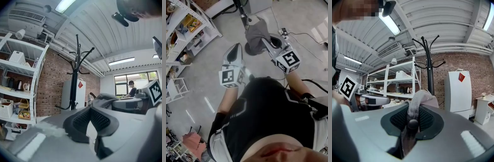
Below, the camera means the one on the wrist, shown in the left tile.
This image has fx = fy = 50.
Depth reading at the surface at 107,92?
[A] 3.12 m
[B] 5.65 m
[C] 1.73 m
[D] 0.95 m

[A]

What's the depth of the rack located at 75,69 in this frame?
[A] 0.41 m
[B] 0.60 m

[A]

I want to know how far the surface at 48,111 is from the camera.
[A] 0.30 m
[B] 0.57 m
[C] 1.08 m
[D] 2.04 m

[C]

distance from camera to the surface at 111,79?
[A] 4.55 m
[B] 3.10 m
[C] 2.11 m

[B]

What's the distance to the surface at 104,98 from the camera position?
[A] 0.11 m
[B] 0.34 m
[C] 0.06 m
[D] 0.19 m

[D]

From where the camera is, is the surface at 111,45 the more distant one compared to the surface at 89,80?
[A] Yes
[B] No

[B]

Checking: how far is the surface at 68,57 from my camera right now?
[A] 0.19 m
[B] 0.39 m
[C] 0.84 m
[D] 1.77 m

[D]

